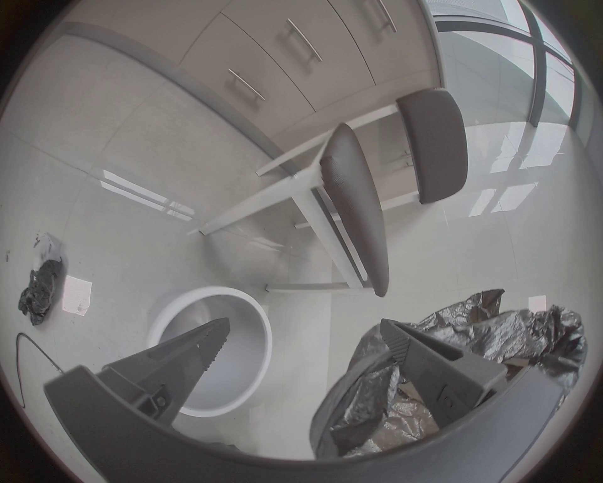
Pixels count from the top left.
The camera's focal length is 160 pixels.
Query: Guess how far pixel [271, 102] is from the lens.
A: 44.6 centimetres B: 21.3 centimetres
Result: A
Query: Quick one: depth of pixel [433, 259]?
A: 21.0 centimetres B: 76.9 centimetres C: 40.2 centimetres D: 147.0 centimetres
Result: B
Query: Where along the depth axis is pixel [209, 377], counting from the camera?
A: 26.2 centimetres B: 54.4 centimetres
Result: A
